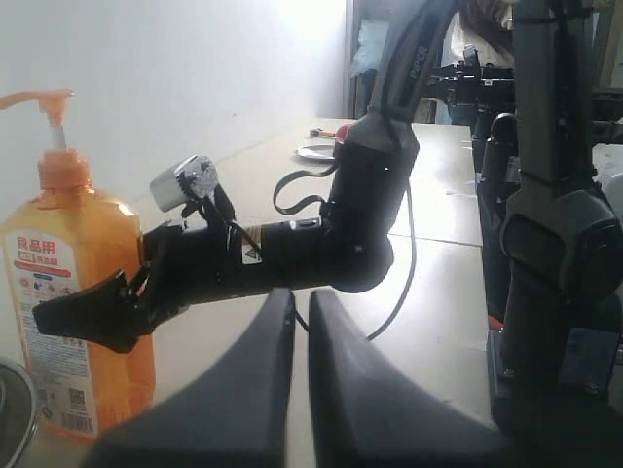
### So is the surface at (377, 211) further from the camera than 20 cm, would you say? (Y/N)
Y

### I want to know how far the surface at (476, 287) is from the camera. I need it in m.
approx. 0.661 m

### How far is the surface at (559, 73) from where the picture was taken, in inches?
approx. 14.9 in

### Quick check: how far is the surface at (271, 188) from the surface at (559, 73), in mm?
approx. 744 mm

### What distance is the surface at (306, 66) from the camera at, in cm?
approx. 182.5 cm

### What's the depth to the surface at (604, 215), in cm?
approx. 37.9 cm

